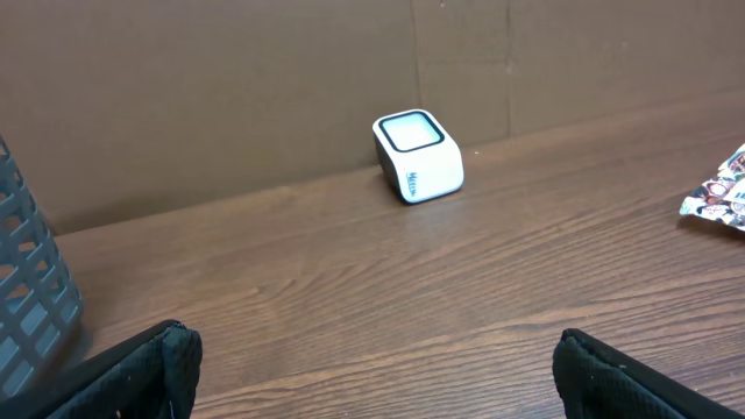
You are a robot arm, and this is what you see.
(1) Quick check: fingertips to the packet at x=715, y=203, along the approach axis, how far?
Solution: Around 24.6cm to go.
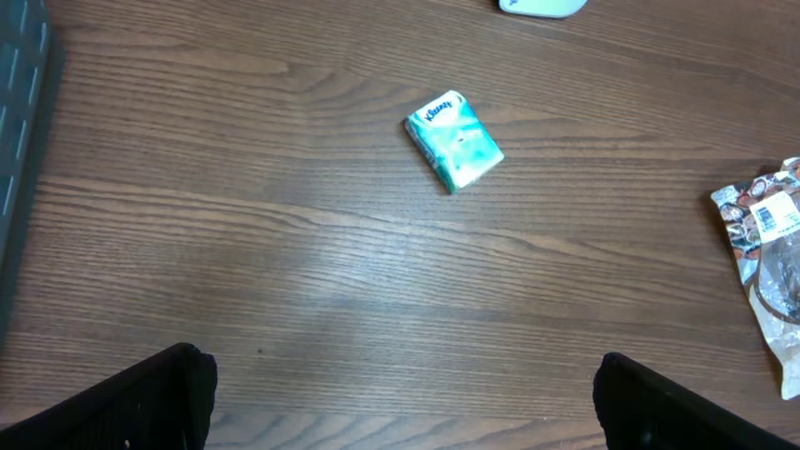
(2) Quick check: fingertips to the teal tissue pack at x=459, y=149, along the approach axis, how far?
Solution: Around 26.0cm to go.
